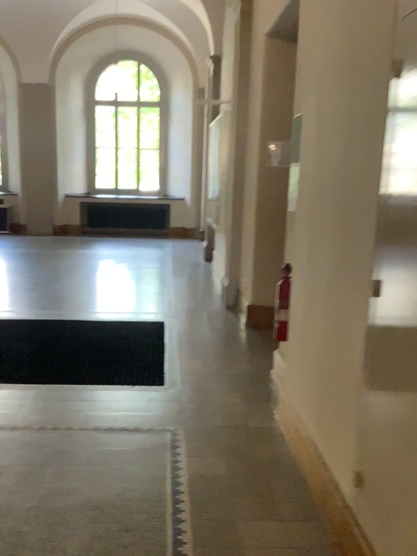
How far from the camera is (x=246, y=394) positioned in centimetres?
427

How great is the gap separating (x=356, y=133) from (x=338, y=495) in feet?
4.57

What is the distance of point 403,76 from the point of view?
191cm

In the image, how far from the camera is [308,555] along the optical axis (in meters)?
2.46

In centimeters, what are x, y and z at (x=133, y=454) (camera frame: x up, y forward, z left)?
(-93, 329, 39)

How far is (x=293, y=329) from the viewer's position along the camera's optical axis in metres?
3.24

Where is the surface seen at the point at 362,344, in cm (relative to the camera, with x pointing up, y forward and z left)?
(-23, 219, -52)

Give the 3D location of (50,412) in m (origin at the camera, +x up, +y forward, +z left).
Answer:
(-0.82, 3.80, 0.96)

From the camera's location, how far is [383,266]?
1.91 m

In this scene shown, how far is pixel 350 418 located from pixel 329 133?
1243 millimetres

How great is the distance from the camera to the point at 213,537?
8.36 feet

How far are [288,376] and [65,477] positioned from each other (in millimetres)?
1254

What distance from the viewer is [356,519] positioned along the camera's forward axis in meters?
2.28

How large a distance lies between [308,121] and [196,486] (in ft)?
5.84

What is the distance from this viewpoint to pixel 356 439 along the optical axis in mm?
2278

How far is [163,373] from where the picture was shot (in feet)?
15.1
